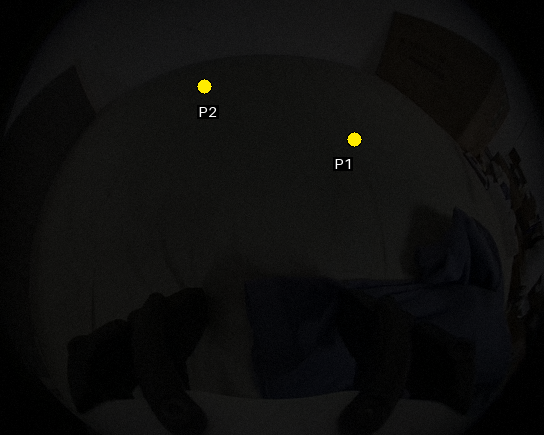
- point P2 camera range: 22.7 cm.
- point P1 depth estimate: 15.9 cm.
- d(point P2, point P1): 29.0 cm.
